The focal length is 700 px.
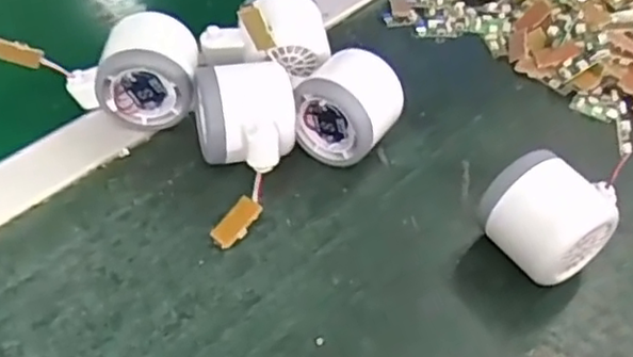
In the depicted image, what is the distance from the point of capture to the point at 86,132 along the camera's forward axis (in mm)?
446

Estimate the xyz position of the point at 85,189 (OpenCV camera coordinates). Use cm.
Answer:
(-13.8, 0.6, 41.8)

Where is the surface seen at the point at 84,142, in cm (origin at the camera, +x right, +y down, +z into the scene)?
(-14.6, -2.3, 44.1)

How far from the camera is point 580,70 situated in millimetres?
505

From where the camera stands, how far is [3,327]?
35.6cm

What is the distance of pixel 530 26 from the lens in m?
0.539

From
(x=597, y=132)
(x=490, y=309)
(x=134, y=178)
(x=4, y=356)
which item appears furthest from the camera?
(x=597, y=132)

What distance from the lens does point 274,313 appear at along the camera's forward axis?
1.212 feet

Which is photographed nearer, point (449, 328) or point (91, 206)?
point (449, 328)

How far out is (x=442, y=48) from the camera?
1.767 ft

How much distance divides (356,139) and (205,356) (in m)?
0.154

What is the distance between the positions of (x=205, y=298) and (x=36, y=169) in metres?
0.138

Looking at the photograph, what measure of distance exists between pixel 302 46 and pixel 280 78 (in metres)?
0.044

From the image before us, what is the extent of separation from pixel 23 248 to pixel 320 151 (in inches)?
7.18

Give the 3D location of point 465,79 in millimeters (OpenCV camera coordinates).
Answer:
(109, -73, 515)

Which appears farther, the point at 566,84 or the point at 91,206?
the point at 566,84

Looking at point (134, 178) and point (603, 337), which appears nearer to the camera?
point (603, 337)

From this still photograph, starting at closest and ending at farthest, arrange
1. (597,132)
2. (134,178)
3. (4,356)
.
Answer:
(4,356) → (134,178) → (597,132)

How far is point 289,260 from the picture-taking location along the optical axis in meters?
0.395

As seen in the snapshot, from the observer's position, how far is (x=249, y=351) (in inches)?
13.94

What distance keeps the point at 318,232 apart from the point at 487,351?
0.380 feet

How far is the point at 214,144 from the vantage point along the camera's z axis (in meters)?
0.412

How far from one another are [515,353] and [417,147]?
0.155m
